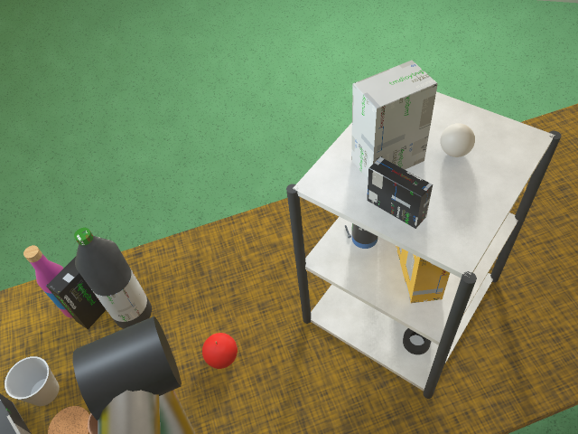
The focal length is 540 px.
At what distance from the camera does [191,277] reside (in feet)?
4.285

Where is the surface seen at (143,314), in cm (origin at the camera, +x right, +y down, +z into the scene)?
(-32.6, 21.7, 121.8)

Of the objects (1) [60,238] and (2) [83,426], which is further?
(1) [60,238]

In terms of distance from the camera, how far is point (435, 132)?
0.907m

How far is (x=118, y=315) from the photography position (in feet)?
3.861

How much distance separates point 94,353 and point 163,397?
0.397ft

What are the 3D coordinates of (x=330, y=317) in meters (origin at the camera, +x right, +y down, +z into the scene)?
(0.091, 0.222, 1.200)

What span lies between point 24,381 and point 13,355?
102mm

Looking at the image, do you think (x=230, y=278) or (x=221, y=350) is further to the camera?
(x=230, y=278)

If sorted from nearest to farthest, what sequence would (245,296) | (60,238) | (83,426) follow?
(83,426) → (245,296) → (60,238)

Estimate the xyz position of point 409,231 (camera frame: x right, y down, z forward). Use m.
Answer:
(0.175, 0.022, 0.790)

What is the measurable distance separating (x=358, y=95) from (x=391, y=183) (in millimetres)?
132

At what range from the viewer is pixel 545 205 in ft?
4.435

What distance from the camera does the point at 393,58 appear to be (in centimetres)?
273.6

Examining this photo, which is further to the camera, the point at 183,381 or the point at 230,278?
the point at 230,278

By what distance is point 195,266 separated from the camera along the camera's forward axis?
4.344ft

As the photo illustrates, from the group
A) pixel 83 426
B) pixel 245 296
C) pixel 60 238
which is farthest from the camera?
pixel 60 238

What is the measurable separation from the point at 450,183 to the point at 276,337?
0.549 m

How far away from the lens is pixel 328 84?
2.653m

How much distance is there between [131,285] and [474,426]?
2.428ft

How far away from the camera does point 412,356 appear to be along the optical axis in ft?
3.713

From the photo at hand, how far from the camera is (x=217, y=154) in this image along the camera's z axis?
7.952ft

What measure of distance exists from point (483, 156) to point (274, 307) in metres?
0.590
